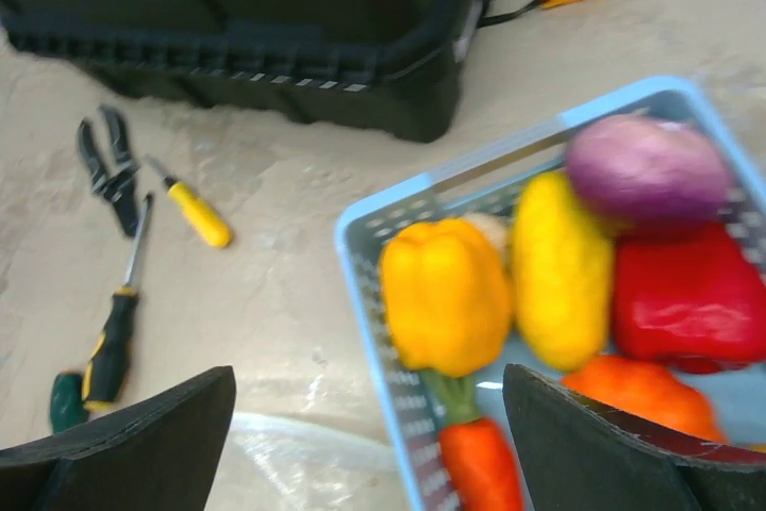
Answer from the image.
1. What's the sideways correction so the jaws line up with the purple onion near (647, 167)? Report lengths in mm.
128 right
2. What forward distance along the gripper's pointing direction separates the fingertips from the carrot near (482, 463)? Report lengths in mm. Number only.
30
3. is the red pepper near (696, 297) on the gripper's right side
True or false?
True
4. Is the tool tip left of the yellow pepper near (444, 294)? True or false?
True
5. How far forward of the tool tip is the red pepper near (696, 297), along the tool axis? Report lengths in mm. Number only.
70
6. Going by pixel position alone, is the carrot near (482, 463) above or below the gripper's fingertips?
Below
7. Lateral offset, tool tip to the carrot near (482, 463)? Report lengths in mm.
65 right
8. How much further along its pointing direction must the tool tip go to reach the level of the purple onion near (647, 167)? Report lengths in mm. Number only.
96
